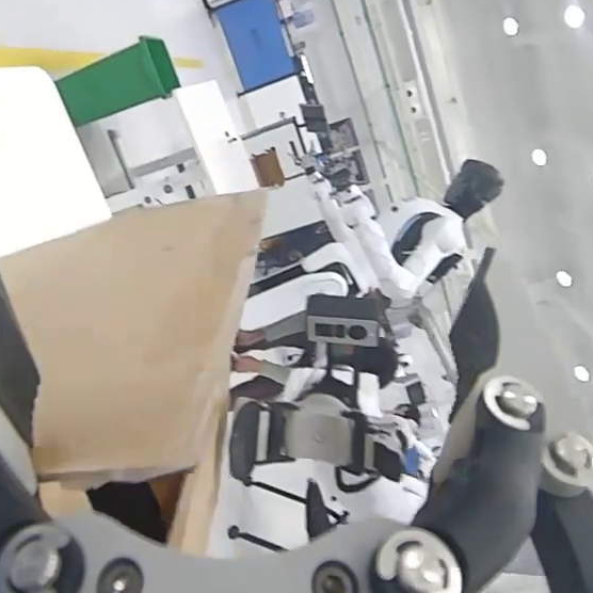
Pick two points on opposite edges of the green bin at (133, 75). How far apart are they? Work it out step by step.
True size: about 22.1 cm
Edges: (106, 55), (128, 107)
Size in the image = sqrt((128 - 106)^2 + (107 - 55)^2) = 56 px
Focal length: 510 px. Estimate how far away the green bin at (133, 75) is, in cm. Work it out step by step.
Depth = focal length * true size / size in the image = 510 * 22.1 / 56 = 201.3 cm
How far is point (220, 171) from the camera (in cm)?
179.3
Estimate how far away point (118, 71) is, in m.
1.971
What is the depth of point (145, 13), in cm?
394.0
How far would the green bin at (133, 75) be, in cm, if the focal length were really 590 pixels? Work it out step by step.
Depth = focal length * true size / size in the image = 590 * 22.1 / 56 = 232.8 cm
